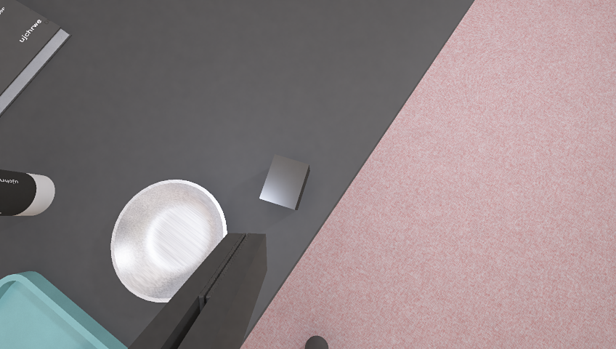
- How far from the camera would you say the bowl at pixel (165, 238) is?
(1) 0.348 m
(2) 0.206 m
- (2)
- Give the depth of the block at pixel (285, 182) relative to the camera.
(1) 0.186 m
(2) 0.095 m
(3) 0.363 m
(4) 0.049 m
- (1)
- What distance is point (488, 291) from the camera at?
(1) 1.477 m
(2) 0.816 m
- (2)
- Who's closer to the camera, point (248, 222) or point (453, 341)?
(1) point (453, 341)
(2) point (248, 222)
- (2)
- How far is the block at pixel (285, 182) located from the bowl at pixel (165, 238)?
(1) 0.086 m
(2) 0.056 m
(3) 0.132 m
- (3)
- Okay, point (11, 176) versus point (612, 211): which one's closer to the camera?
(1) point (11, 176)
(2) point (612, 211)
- (1)
